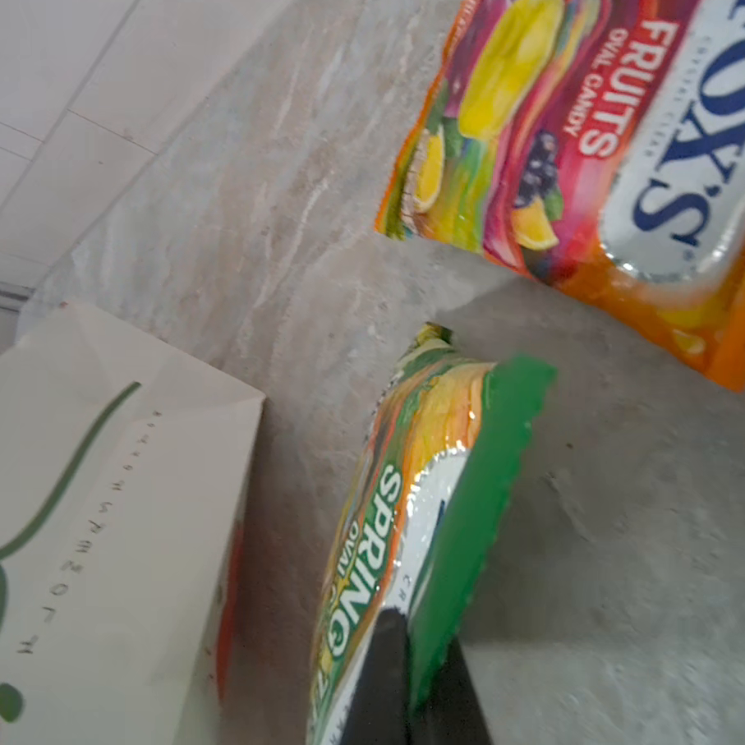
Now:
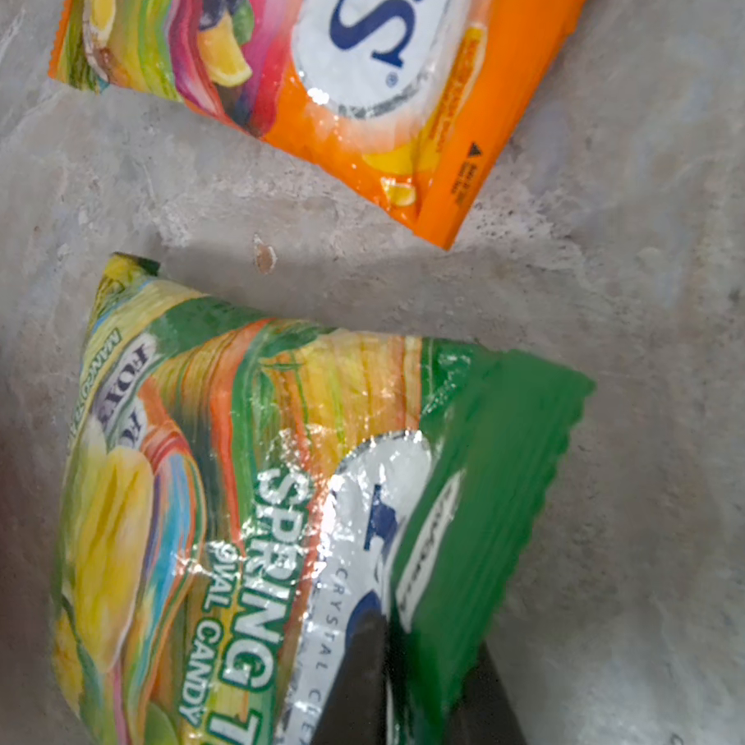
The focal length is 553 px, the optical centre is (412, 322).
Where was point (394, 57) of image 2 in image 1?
[691, 238]
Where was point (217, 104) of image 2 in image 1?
[518, 260]
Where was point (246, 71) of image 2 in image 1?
[553, 240]
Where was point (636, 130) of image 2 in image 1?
out of view
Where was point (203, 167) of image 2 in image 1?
[481, 298]
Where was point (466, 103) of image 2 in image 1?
out of view
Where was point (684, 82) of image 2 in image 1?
out of view
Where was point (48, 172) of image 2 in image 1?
[344, 292]
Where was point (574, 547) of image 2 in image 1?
out of view
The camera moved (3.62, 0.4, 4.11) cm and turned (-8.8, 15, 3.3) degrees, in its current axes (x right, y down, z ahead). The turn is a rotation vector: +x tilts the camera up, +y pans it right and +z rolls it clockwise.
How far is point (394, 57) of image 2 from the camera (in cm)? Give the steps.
Match in image 1: (691, 238)
Lens distortion: small, but non-square pixels can throw off triangulation
Depth by eye: about 11.6 cm
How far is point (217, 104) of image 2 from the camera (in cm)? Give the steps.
Match in image 1: (518, 260)
Lens distortion: small, but non-square pixels can throw off triangulation
Depth by eye: about 14.6 cm
